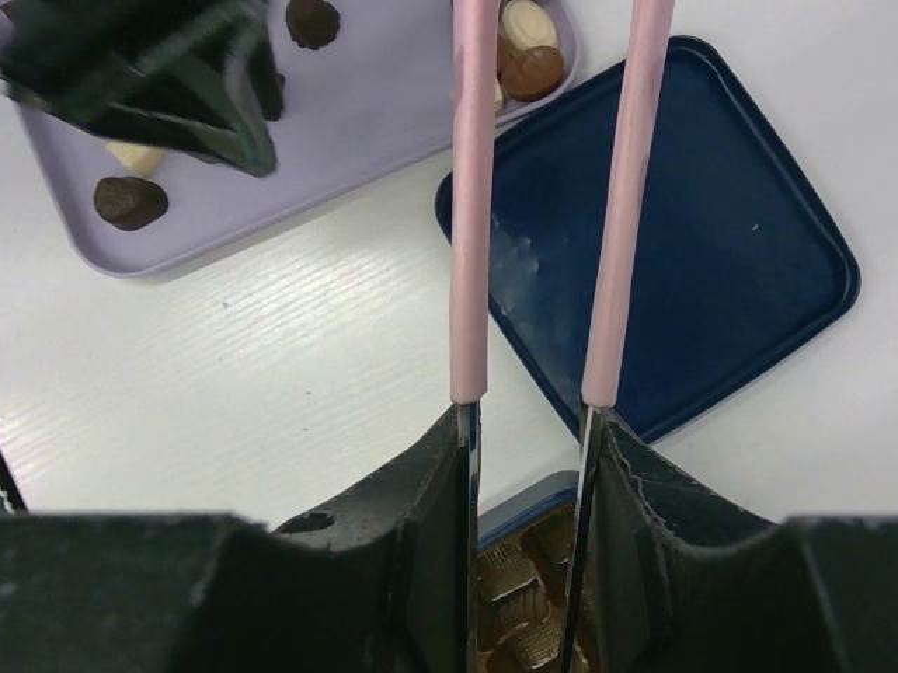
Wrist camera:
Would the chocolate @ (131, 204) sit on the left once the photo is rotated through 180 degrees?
No
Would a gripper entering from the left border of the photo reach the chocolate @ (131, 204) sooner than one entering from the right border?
Yes
